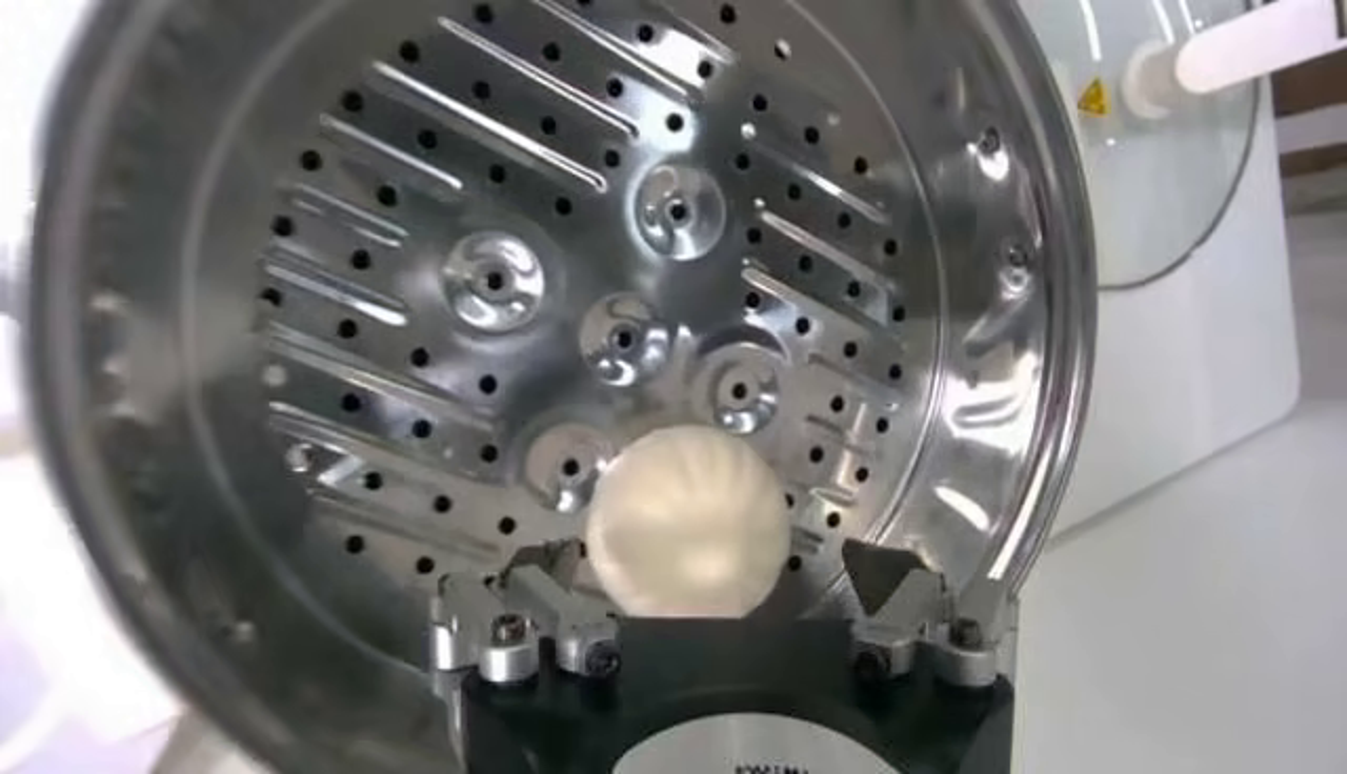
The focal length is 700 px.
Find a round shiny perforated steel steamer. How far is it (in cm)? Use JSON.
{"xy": [451, 240], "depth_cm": 23.6}
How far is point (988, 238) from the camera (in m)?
0.27
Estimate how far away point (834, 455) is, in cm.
29.1
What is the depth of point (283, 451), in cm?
22.8
